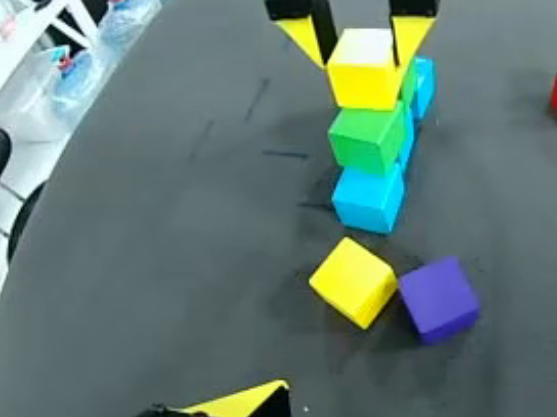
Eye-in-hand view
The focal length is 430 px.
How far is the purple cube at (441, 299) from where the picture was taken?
approximately 18.4 centimetres

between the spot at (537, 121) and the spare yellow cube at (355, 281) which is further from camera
the spot at (537, 121)

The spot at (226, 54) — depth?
approximately 38.7 centimetres

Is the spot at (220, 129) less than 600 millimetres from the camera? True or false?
true

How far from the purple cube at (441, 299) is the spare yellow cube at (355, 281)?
approximately 4.2 centimetres

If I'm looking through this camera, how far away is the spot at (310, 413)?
approximately 20.8 centimetres

